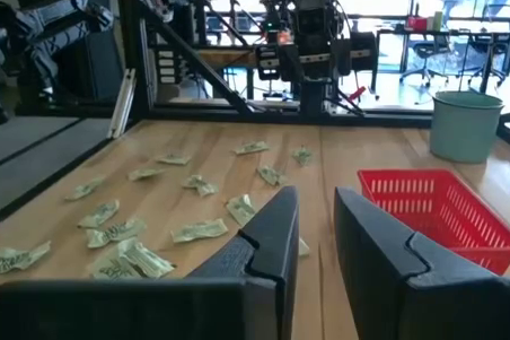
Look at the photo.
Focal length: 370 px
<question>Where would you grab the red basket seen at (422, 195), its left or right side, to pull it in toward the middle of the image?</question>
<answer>left</answer>
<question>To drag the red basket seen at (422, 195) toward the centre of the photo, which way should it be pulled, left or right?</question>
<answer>left</answer>
